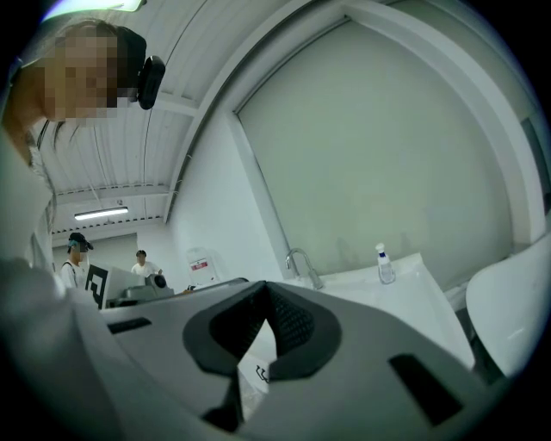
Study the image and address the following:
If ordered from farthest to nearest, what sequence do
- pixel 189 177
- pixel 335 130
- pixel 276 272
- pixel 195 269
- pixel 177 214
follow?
pixel 177 214
pixel 189 177
pixel 195 269
pixel 276 272
pixel 335 130

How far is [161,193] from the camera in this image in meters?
2.09

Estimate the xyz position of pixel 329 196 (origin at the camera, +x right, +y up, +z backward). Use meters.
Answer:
(0.335, 0.143, -0.739)

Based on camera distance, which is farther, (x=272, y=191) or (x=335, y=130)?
(x=272, y=191)

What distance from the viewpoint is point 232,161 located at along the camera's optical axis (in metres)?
1.03

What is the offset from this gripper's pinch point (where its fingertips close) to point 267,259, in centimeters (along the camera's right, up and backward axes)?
(-3.7, -22.9, -80.8)

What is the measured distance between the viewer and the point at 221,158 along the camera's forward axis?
1135 millimetres

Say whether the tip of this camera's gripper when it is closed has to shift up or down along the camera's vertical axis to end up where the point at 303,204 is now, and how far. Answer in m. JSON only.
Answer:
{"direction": "up", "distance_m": 0.159}

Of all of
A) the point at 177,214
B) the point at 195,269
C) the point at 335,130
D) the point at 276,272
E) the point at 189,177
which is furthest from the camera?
the point at 177,214

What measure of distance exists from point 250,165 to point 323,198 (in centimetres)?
63.2

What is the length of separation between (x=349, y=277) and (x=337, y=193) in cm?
46.5

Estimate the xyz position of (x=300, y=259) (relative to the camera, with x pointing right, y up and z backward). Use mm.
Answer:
(190, -280, -900)

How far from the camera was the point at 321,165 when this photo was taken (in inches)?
29.25

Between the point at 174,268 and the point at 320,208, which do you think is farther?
the point at 174,268

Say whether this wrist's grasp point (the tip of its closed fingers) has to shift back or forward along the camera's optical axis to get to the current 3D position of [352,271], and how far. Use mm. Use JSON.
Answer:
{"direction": "forward", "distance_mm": 455}

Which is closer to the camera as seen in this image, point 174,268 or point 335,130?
point 335,130

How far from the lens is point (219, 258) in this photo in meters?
1.37

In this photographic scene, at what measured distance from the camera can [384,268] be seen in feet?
1.30

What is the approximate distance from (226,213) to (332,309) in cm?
120.2

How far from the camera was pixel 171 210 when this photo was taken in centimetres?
284.5

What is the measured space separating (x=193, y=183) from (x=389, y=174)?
210.2 cm

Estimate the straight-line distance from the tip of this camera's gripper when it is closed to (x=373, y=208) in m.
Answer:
0.74

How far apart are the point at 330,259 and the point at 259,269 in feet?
1.73

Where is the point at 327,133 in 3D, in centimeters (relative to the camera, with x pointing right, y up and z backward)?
(33.6, 53.8, -68.7)

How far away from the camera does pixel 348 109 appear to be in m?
0.58

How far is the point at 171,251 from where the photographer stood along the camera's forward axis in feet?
10.26

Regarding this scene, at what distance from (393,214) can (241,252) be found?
1.11 m
